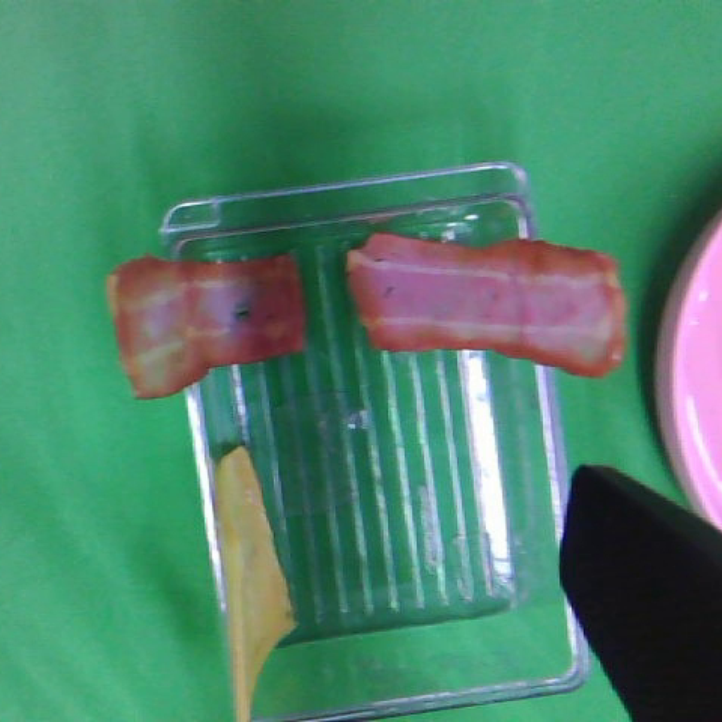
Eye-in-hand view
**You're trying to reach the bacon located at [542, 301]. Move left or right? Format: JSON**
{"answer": "right"}

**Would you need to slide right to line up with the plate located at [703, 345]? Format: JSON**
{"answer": true}

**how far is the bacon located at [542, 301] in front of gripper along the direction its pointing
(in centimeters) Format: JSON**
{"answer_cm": 13.7}

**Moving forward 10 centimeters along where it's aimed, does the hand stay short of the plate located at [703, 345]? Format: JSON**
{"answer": true}

